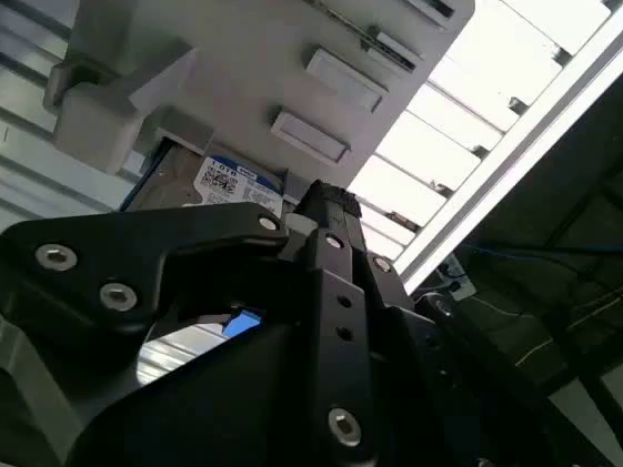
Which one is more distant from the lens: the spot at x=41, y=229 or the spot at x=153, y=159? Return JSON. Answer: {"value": "spot at x=153, y=159"}
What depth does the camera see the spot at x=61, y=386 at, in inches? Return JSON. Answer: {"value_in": 2.4}
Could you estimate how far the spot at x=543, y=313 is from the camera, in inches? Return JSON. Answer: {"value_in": 58.6}
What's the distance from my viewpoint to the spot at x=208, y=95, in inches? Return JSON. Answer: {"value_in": 11.9}
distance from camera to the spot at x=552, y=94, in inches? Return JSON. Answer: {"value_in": 12.3}
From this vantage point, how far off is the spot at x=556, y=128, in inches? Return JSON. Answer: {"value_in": 12.8}
